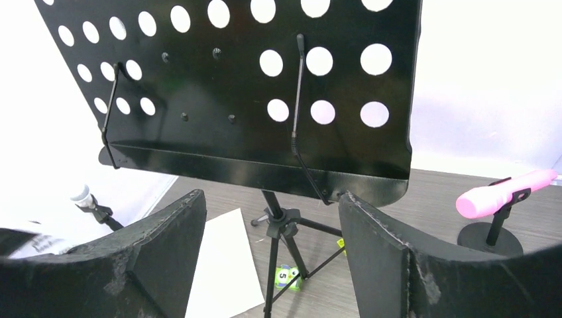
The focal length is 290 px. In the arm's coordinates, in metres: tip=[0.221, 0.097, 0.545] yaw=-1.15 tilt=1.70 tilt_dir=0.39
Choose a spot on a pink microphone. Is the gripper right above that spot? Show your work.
Pink microphone: pixel (482, 200)
Where the gripper would land: below the picture
Gap right in the picture ~ 0.248 m
Gap up in the picture ~ 0.176 m
Picture right, in the arm's axes = (cos(yaw), sin(yaw)) = (cos(-1.15), sin(-1.15)) = (0.408, -0.913)
Picture up, in the arm's axes = (-sin(yaw), cos(yaw)) = (0.913, 0.408)
Move = gap right * picture right + gap up * picture up = 0.248 * (0.408, -0.913) + 0.176 * (0.913, 0.408) = (0.262, -0.155) m
Goal = tip + move = (0.221, 0.097) + (0.262, -0.155) = (0.483, -0.058) m
Distance to move = sqrt(0.262**2 + (-0.155)**2) = 0.304 m
Lined up (within 0.02 m)? 0.304 >= 0.02, so no
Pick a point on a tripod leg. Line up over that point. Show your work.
Tripod leg: pixel (274, 250)
Where the gripper would land: below the picture
Gap right in the picture ~ -0.085 m
Gap up in the picture ~ 0.162 m
Picture right, in the arm's axes = (cos(yaw), sin(yaw)) = (cos(-1.15), sin(-1.15)) = (0.408, -0.913)
Picture up, in the arm's axes = (-sin(yaw), cos(yaw)) = (0.913, 0.408)
Move = gap right * picture right + gap up * picture up = -0.085 * (0.408, -0.913) + 0.162 * (0.913, 0.408) = (0.113, 0.144) m
Goal = tip + move = (0.221, 0.097) + (0.113, 0.144) = (0.334, 0.241) m
Distance to move = sqrt(0.113**2 + 0.144**2) = 0.183 m
Lined up before the move (within 0.02 m)? 0.183 >= 0.02, so no
